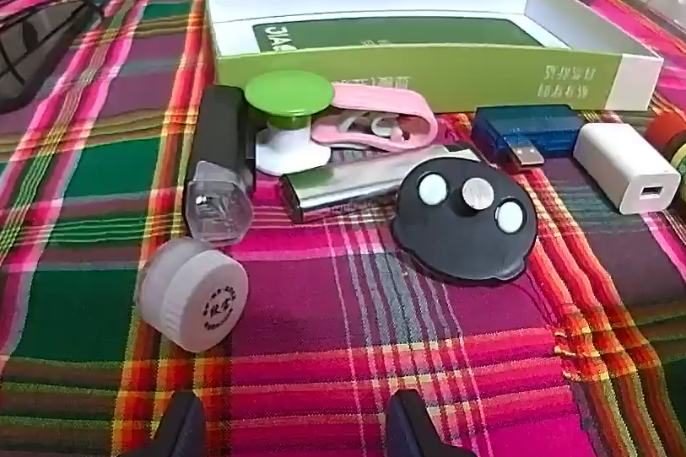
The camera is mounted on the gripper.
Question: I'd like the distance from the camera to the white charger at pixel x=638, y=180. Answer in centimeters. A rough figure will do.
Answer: 17

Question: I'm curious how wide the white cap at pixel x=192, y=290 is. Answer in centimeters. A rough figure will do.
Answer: 3

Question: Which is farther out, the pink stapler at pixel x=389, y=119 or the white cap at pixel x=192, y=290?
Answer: pink stapler

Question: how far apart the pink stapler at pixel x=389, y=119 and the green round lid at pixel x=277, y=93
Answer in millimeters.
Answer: 49

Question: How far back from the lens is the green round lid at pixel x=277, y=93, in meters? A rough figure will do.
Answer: 0.18

